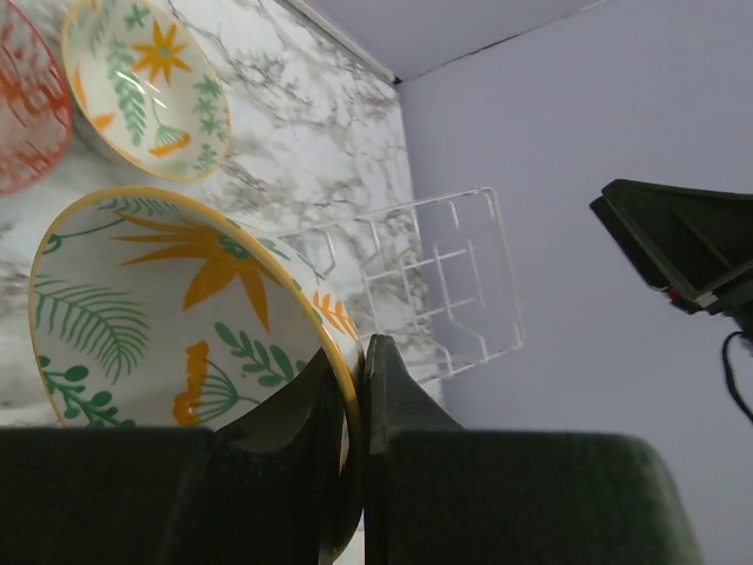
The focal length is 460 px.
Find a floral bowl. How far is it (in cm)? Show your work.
Position in the image: (145, 85)
Edges: (92, 125), (198, 47)
Size in pixels = √((198 - 92)² + (125 - 47)²) = 132 px
Actual size ≈ 9.5 cm
Depth = focal length · actual size / size in pixels = 460 · 9.5 / 132 = 33.1 cm
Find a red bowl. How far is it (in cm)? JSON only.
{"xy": [35, 102], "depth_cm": 24.6}
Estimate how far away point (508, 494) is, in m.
0.031
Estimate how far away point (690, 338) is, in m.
0.640
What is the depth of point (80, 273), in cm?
14.3
